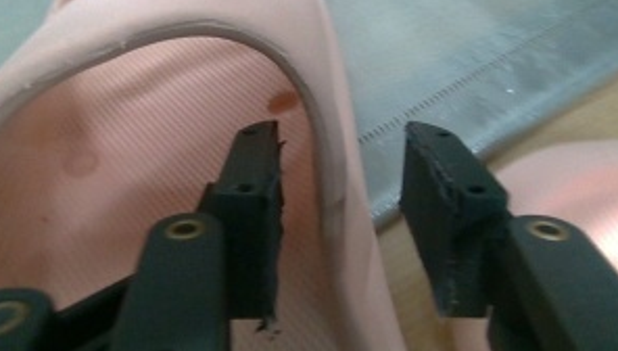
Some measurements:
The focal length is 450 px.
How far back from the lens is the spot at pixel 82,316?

0.067 m

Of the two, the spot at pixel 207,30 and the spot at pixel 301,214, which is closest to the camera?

The spot at pixel 207,30

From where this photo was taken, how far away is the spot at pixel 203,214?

0.080 m

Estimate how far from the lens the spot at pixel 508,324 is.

0.073 m

